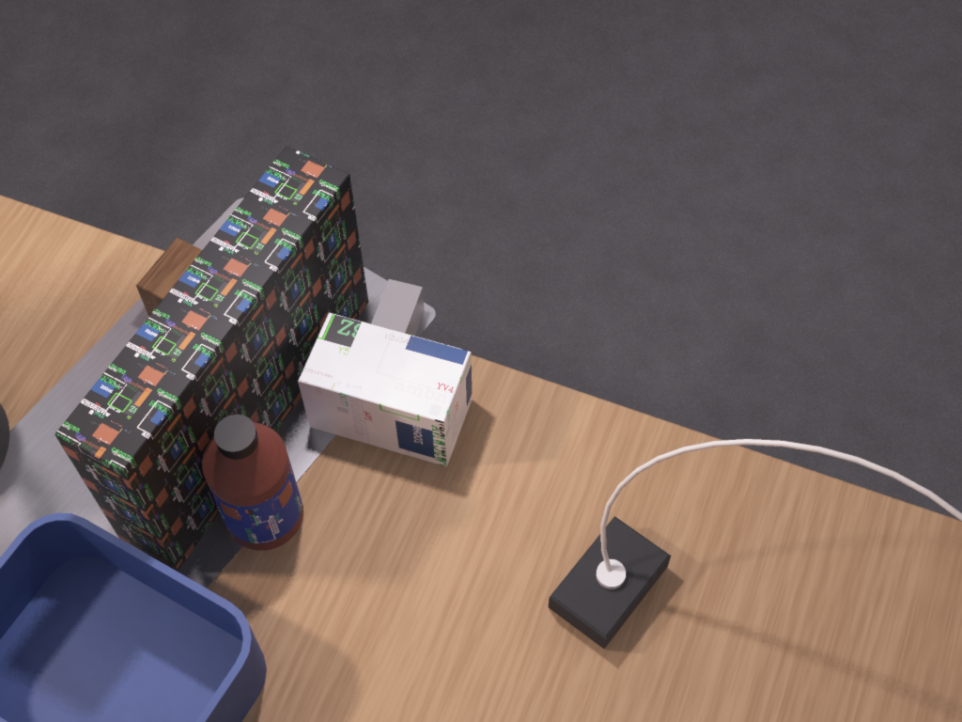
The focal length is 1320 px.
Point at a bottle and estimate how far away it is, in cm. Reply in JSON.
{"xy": [253, 483], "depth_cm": 96.8}
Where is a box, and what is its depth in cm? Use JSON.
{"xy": [387, 388], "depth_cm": 104.1}
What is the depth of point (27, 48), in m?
2.469
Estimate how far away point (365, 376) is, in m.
1.047
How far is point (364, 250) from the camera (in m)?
2.229
